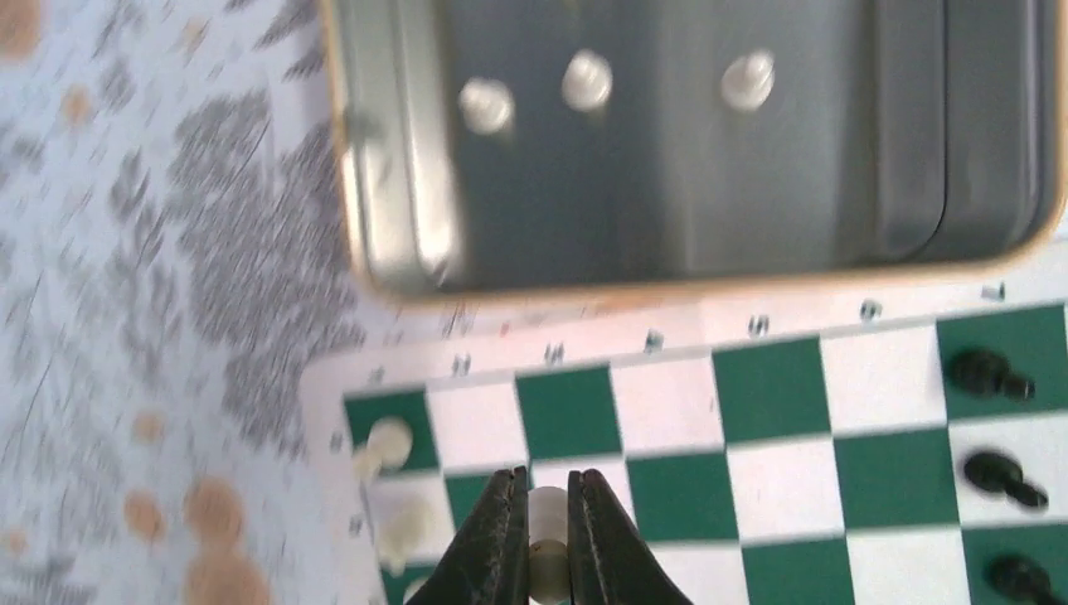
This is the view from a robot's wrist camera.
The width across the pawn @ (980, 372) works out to 15 millimeters.
